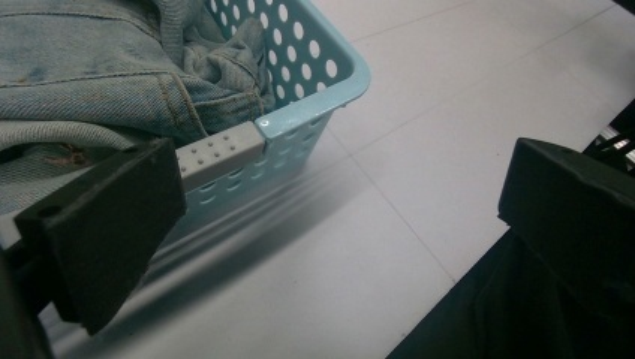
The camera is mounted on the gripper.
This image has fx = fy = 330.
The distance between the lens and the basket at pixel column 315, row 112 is 13.1 cm.
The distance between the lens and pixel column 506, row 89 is 31.7 cm.
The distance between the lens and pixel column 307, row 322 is 17.0 cm.
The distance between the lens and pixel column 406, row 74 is 28.8 cm.
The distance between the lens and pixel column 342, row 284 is 18.4 cm.
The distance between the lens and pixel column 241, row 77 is 17.0 cm.
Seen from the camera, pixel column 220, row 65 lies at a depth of 17.0 cm.
